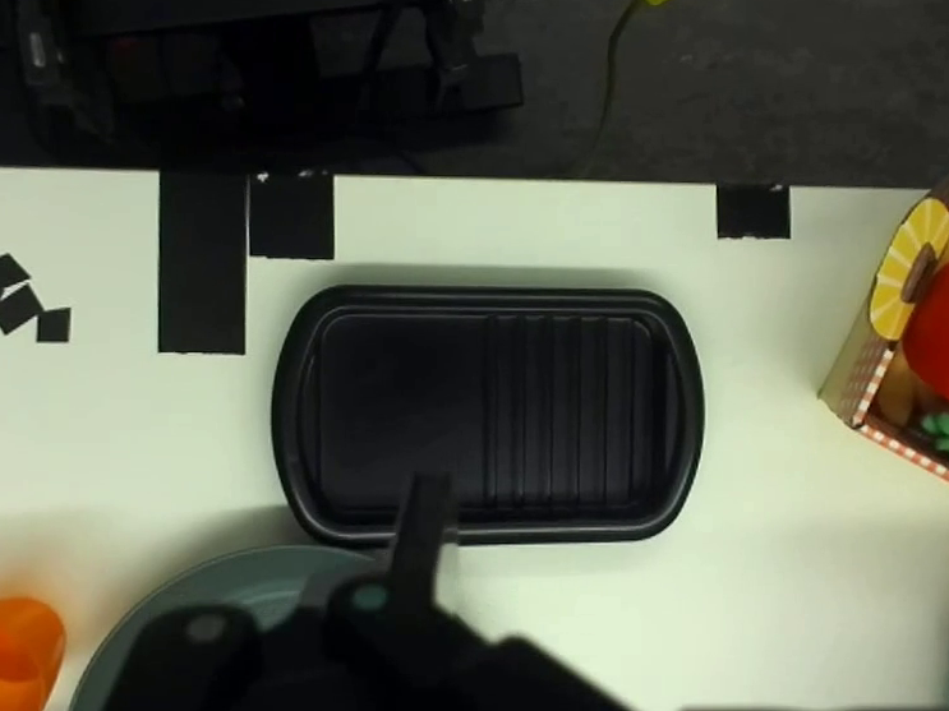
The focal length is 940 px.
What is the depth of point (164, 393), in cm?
55.3
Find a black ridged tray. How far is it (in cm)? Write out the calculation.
Pixel: (487, 411)
Edges: (271, 416), (704, 416)
Span in the image = 704 - 271 = 433 px
Actual span ≈ 25.9 cm
Distance from the camera = focal length · actual span / span in the image = 940 · 25.9 / 433 = 56.2 cm
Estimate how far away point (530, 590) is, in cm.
58.9
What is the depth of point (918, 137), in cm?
142.1
